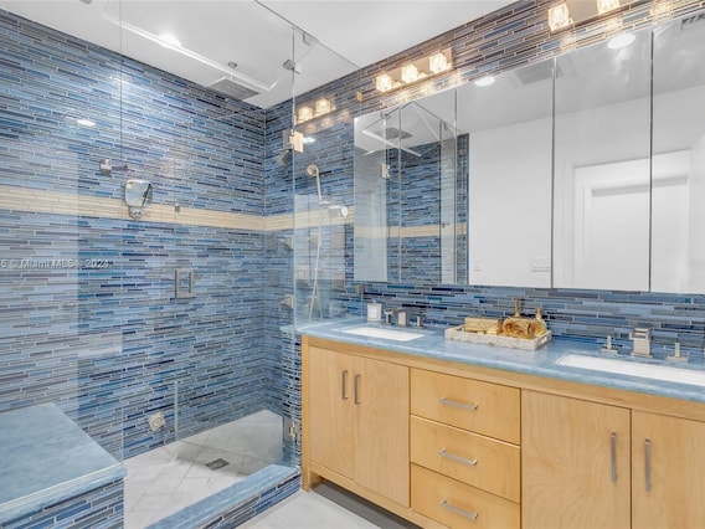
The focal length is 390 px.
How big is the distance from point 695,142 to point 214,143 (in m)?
2.60

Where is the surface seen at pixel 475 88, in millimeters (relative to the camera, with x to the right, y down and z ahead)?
(666, -948, 2118)

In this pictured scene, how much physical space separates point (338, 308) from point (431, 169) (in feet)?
3.55

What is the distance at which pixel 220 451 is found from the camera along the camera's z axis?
244 centimetres

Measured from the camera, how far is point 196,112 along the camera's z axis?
2.59 metres

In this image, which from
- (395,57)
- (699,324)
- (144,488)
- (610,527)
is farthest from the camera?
(395,57)

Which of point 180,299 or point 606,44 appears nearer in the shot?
point 606,44

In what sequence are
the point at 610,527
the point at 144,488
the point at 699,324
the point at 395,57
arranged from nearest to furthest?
the point at 610,527, the point at 699,324, the point at 144,488, the point at 395,57

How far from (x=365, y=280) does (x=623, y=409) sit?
158cm

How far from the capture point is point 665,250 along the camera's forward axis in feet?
5.41

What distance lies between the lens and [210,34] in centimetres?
220

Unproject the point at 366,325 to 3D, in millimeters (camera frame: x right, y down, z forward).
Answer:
(89, 388, 2468)

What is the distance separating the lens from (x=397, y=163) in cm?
246

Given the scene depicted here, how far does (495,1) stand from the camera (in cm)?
201

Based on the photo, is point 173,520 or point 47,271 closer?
point 47,271

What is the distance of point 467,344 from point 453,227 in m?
0.69

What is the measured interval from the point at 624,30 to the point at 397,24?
1100 millimetres

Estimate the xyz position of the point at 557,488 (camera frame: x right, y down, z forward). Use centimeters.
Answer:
(76, 82, 145)

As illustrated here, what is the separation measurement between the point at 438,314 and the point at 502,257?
51 centimetres

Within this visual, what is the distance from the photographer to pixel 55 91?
1.58 m

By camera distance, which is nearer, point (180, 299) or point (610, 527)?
point (610, 527)

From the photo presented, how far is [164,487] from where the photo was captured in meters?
2.11

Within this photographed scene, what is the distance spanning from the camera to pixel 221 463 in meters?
2.34
